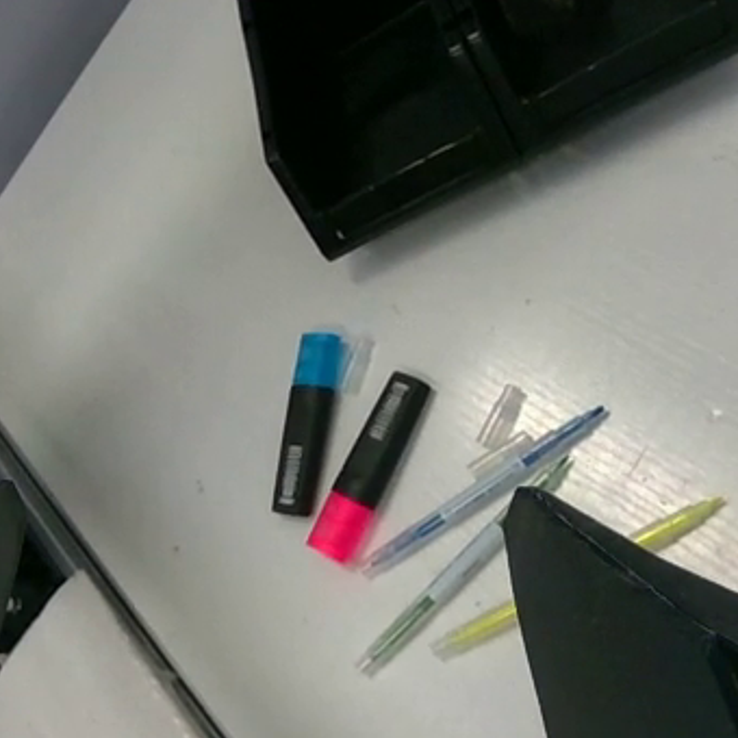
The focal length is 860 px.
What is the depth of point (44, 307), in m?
0.673
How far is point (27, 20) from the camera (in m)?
0.742
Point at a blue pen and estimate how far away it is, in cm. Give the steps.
Pixel: (569, 435)
Endpoints: (365, 572), (607, 411)
Apparent span = √((607 - 365)² + (572 - 411)²) = 291 px
True span ≈ 14.4 cm
Depth = focal length · true span / apparent span = 860 · 14.4 / 291 = 42.6 cm
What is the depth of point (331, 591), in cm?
45.1
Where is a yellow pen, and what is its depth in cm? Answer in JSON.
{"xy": [469, 639], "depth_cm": 39.8}
